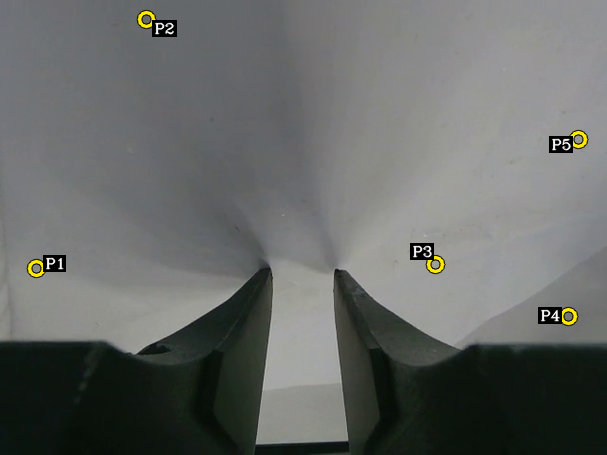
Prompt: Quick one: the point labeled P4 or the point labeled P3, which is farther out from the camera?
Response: The point labeled P4

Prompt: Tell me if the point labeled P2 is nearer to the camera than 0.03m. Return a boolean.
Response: False

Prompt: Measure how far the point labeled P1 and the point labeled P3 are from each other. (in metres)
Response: Approximately 0.154m

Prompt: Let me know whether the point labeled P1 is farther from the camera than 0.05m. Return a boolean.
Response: True

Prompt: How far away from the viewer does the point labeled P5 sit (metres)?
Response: Approximately 0.130m

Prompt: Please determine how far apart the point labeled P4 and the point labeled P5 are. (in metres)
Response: Approximately 0.200m

